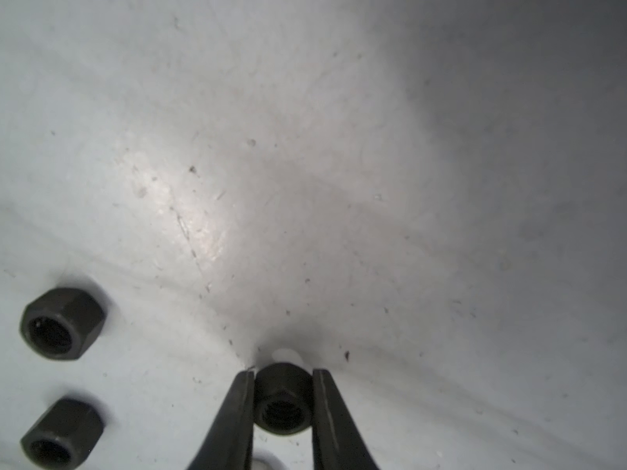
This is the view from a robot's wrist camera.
Does the black nut @ (281,400) lie farther from the camera than the surface at (518,357)?

nope

Does the surface at (44,53) lie farther from the camera than the surface at (487,368)?

nope

Work out how far the surface at (181,116) is from the camera's viewpoint. Answer in a sentence.

The surface at (181,116) sits 6.9 centimetres from the camera.

